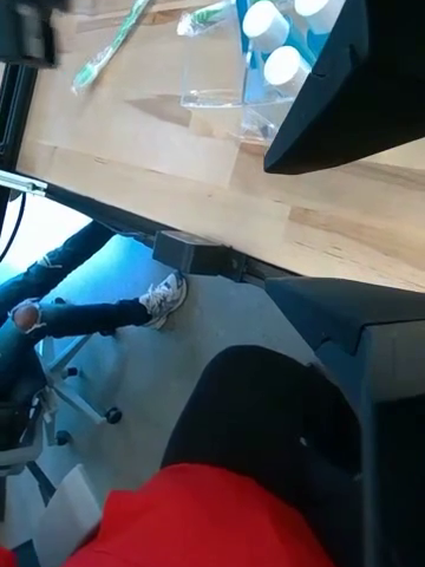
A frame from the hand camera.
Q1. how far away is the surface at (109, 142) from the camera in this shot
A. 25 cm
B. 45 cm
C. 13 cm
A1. B

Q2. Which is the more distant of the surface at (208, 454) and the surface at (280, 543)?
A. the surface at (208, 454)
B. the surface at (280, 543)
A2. A

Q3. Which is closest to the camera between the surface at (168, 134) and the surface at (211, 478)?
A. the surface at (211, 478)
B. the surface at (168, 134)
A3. B

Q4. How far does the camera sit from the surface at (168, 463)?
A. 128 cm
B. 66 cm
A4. B

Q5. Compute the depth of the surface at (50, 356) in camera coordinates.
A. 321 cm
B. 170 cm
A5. B

